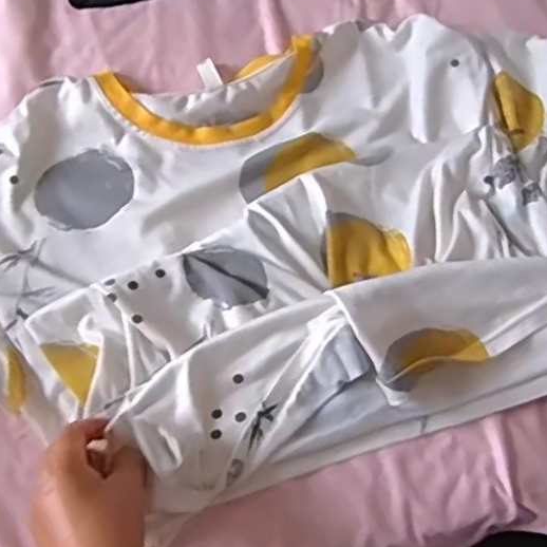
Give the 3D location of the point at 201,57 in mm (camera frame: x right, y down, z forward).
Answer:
(-69, -210, 723)

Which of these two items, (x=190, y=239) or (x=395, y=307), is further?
(x=190, y=239)

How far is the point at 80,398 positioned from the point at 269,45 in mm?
383

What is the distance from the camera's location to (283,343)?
1.896 feet

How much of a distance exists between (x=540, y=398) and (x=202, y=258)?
0.296 m

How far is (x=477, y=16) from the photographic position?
716mm

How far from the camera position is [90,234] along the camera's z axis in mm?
656

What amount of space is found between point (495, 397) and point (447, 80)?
0.984 feet

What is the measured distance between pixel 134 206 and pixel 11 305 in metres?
0.128

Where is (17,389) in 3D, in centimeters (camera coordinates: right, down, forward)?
(-19.6, 8.9, 60.0)

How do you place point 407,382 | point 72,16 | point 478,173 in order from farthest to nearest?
point 72,16
point 478,173
point 407,382

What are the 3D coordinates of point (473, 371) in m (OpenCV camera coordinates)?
(0.160, 0.077, 0.581)

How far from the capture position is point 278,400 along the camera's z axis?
1.880 feet

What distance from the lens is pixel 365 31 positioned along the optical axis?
724 mm

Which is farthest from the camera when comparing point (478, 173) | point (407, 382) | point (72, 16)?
point (72, 16)

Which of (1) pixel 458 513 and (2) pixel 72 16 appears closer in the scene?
(1) pixel 458 513

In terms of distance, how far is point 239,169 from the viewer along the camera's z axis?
2.181 feet

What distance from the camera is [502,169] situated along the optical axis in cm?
63.4

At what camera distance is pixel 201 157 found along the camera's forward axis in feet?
2.223

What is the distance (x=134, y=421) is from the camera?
1.776ft

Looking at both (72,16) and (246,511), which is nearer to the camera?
(246,511)

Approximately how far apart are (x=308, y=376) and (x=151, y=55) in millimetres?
363

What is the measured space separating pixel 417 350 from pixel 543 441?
12.6 centimetres
